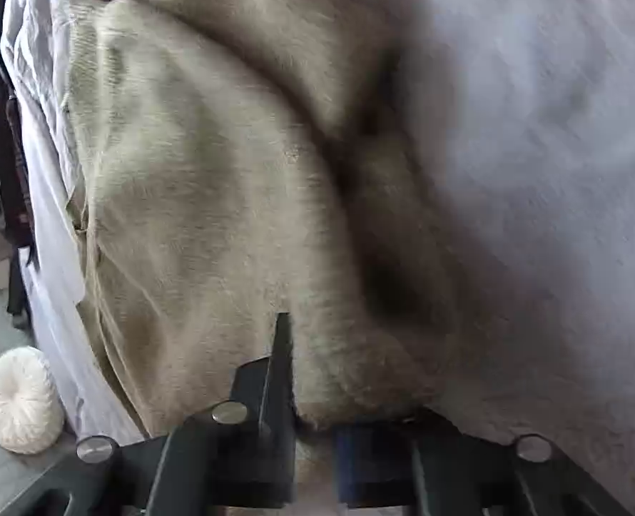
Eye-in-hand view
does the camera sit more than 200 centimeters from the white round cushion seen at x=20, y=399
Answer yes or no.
no
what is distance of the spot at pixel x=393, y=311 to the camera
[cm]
about 10.0 centimeters
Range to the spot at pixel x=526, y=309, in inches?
about 3.2 inches
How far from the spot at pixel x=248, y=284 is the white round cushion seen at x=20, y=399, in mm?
about 1442 millimeters
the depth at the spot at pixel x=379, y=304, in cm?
about 10.1 centimeters
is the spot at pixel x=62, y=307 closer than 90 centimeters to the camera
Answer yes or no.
yes
